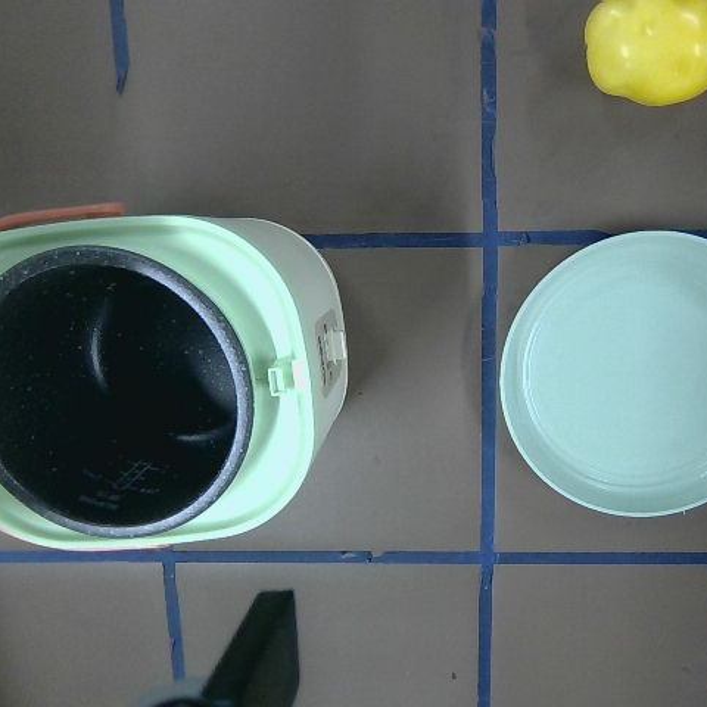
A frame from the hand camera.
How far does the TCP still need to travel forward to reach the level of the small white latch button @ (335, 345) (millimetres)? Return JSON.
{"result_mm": 246}
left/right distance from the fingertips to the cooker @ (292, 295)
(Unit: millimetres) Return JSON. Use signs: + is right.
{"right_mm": -87}
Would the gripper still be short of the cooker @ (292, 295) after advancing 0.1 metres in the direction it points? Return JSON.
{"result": true}
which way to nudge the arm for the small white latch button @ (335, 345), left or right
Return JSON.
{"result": "left"}
